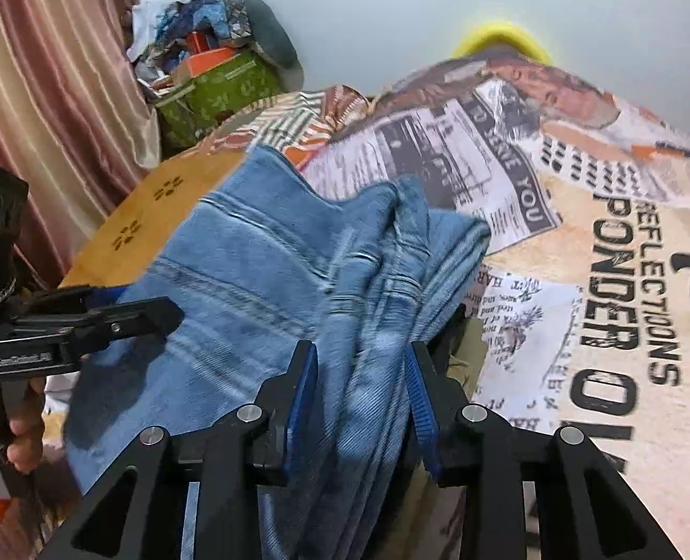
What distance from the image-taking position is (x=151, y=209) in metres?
0.564

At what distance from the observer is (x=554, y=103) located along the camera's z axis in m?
0.295

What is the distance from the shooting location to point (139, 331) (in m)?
0.143

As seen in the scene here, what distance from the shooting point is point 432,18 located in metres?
0.874

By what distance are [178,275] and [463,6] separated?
123.2cm

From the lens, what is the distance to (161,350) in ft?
0.497

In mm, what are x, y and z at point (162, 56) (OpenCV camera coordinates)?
(-880, -1044, 1096)

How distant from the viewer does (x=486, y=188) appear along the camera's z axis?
27.8 cm

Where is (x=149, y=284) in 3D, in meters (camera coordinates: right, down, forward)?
(-0.117, 0.004, 0.171)

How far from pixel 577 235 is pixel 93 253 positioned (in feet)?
2.607

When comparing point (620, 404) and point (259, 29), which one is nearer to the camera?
point (620, 404)

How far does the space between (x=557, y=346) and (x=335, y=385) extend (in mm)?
140

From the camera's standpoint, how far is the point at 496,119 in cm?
30.5

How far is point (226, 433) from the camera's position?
6.9cm

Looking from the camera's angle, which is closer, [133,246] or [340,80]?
[133,246]

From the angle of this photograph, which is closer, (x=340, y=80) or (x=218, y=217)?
(x=218, y=217)

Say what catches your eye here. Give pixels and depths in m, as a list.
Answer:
- printed bedspread (607, 250): 0.212 m

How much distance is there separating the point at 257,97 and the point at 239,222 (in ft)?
4.485
